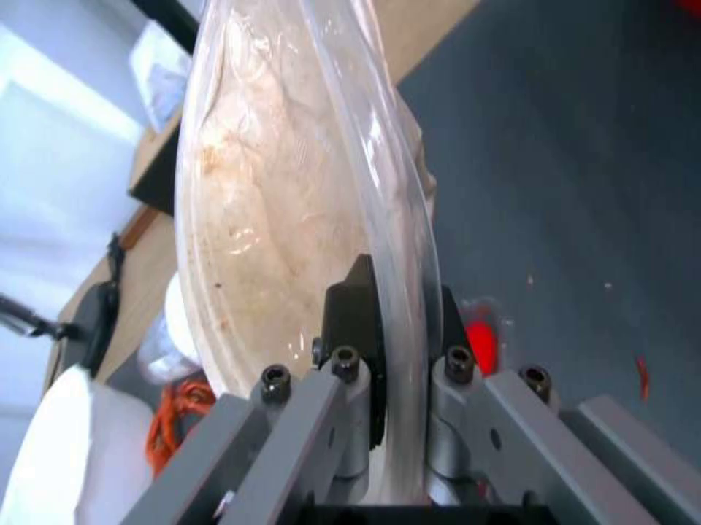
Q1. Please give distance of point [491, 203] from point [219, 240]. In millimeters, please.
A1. 191 mm

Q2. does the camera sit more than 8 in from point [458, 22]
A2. yep

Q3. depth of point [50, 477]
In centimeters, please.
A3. 46.5 cm

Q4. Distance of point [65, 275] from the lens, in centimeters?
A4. 74.4 cm

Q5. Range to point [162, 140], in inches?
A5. 19.1 in

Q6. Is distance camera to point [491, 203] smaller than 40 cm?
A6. yep

